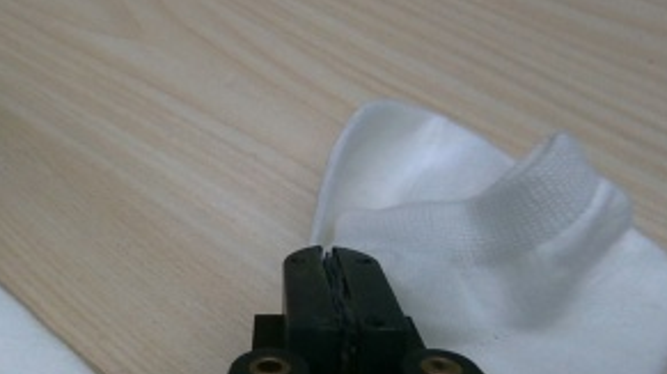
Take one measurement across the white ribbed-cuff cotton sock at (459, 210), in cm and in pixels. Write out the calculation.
True size: about 10.2 cm
Edges: (349, 124), (663, 370)
Apparent size = sqrt((663 - 349)^2 + (370 - 124)^2) = 399 px
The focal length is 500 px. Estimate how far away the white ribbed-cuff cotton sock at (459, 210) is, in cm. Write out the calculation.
Depth = focal length * true size / apparent size = 500 * 10.2 / 399 = 12.8 cm
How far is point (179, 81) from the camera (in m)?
0.170
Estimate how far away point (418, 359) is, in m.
0.073
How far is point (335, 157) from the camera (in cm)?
13.4
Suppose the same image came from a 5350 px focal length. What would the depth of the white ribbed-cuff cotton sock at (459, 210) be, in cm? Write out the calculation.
Depth = focal length * true size / apparent size = 5350 * 10.2 / 399 = 136.8 cm
